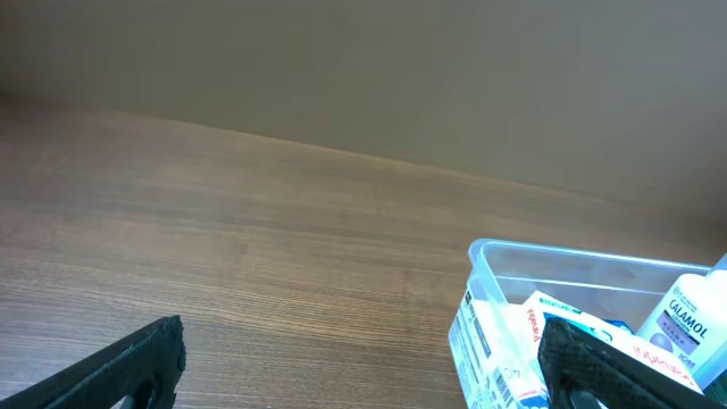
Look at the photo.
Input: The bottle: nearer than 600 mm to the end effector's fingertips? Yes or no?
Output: yes
